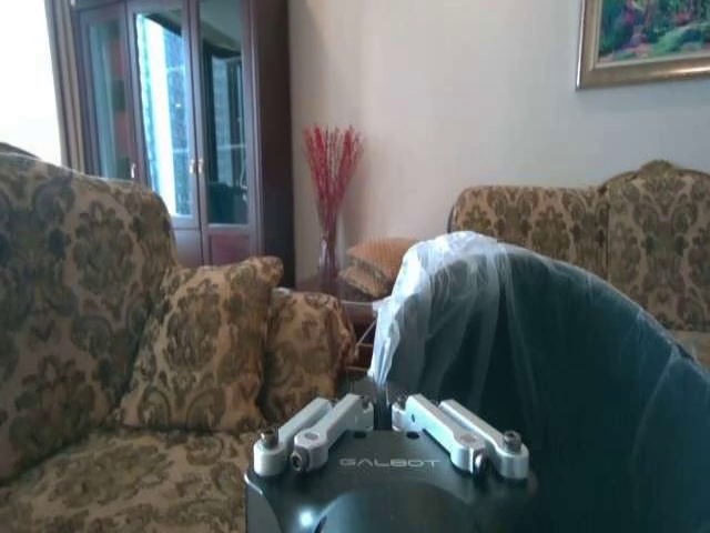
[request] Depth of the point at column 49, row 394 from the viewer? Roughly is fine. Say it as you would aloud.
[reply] Ninety centimetres
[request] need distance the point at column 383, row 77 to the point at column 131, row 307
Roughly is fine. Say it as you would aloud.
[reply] One hundred eighty-seven centimetres
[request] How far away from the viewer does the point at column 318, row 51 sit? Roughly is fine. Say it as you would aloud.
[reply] Two hundred fifty-three centimetres
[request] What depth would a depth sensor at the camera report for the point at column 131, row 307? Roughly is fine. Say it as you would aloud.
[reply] One hundred thirteen centimetres
